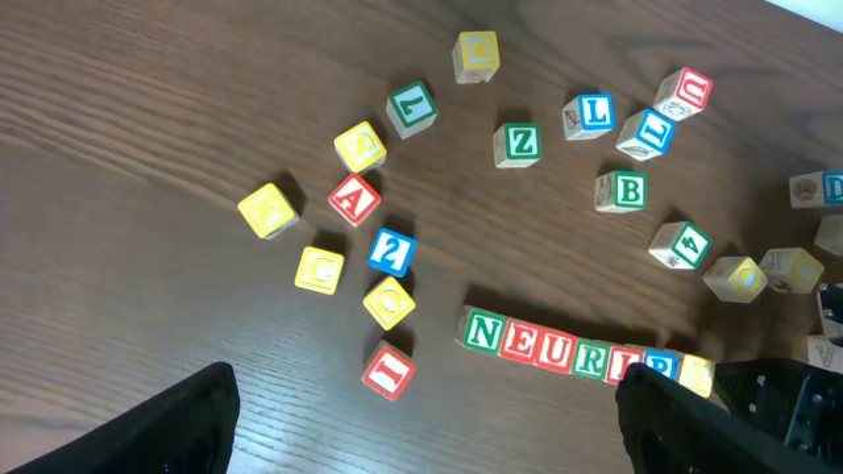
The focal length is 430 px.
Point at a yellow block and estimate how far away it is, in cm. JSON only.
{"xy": [320, 265], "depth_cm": 31.4}
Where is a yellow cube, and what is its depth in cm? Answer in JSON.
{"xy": [387, 302], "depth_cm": 32.0}
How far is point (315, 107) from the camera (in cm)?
35.0
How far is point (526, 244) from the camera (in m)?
0.369
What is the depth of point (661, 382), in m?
0.082
